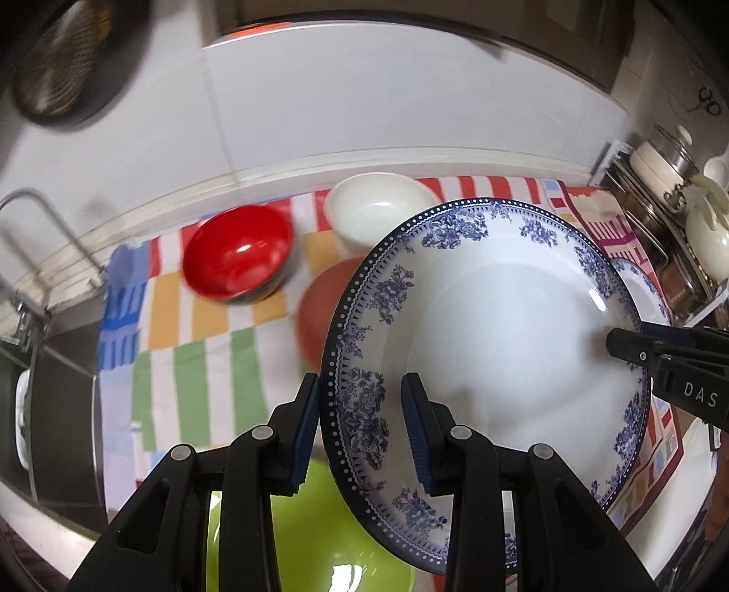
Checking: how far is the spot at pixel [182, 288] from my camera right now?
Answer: 29.6cm
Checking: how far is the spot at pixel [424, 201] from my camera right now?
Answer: 31.2cm
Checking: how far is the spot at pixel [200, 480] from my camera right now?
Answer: 6.0cm
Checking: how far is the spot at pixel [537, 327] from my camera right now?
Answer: 13.5cm
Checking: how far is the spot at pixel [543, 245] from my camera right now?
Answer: 14.6cm
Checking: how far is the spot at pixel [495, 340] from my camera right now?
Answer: 13.3cm
